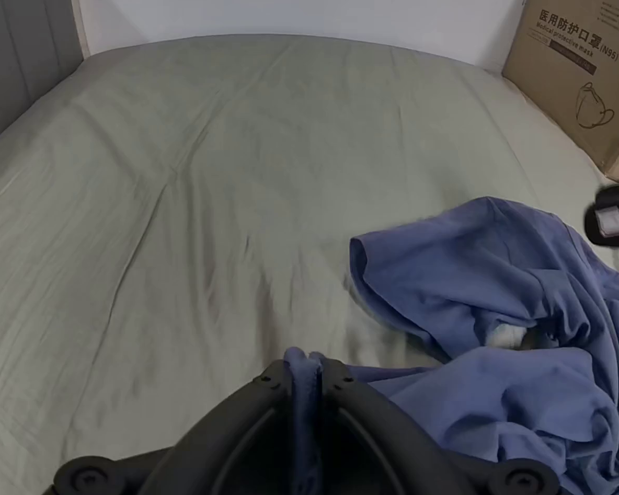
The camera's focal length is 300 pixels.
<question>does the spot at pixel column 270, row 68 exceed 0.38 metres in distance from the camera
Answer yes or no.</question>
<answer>Yes</answer>
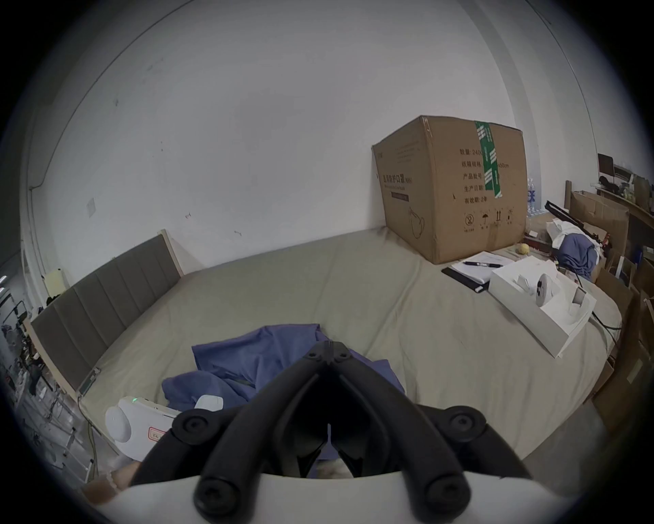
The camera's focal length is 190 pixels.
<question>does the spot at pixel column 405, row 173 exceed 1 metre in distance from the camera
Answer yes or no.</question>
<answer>No</answer>
